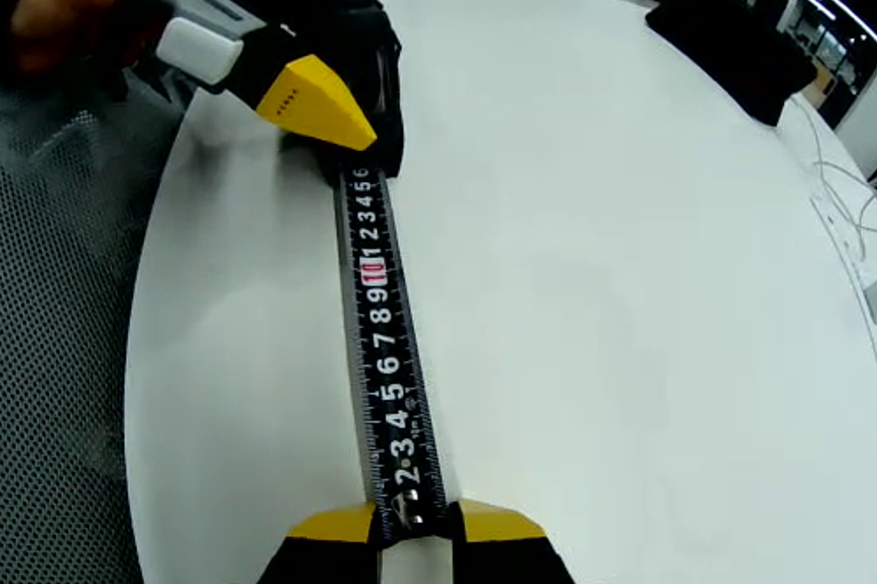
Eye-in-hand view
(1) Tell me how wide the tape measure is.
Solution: 1.0 inches
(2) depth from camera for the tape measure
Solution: 5.0 inches
